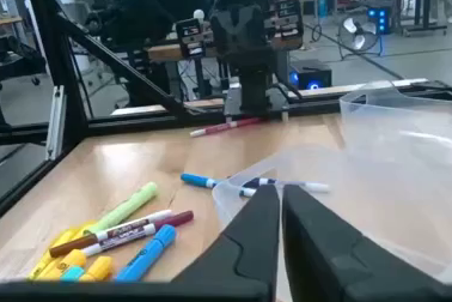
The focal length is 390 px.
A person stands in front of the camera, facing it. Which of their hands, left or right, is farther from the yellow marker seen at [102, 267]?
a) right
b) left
b
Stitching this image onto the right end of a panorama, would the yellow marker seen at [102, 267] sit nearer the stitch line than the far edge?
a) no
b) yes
b
